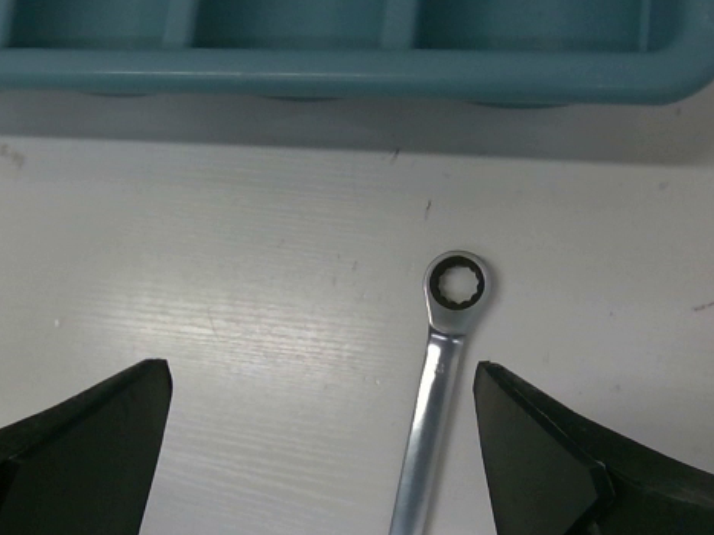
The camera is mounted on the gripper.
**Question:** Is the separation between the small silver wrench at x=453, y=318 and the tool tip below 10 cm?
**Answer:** no

